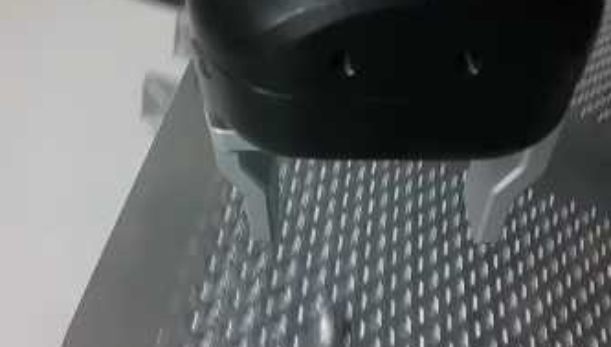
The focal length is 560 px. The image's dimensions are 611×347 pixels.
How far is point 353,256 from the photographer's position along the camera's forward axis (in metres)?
0.381

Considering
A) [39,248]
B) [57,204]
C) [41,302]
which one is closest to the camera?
[41,302]

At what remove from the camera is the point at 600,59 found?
2.138ft

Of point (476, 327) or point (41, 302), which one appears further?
point (476, 327)

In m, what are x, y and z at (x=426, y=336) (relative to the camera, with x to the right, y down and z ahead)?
(0.078, 0.105, 0.352)

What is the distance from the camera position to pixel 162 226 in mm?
362

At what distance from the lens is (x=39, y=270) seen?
32.6 cm

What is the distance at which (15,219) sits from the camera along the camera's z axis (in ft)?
1.126

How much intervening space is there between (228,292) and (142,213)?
7.8 cm

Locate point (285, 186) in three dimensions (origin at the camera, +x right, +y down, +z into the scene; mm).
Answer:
(-15, 9, 408)

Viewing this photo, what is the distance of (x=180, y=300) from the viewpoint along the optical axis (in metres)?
0.331

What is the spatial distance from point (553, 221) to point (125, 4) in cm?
41.1

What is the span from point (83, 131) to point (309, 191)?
16.3 centimetres

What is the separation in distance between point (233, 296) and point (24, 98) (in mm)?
211

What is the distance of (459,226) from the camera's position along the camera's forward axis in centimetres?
42.3

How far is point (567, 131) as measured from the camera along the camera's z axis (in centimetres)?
54.1

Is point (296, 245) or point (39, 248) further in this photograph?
point (296, 245)

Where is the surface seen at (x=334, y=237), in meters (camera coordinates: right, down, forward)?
(0.021, 0.045, 0.388)

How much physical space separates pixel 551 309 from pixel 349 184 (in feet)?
0.565

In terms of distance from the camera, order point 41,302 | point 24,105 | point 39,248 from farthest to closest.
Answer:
point 24,105, point 39,248, point 41,302

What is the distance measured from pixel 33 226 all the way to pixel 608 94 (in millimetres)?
574

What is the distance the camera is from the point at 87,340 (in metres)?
0.303

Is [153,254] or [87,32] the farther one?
[87,32]
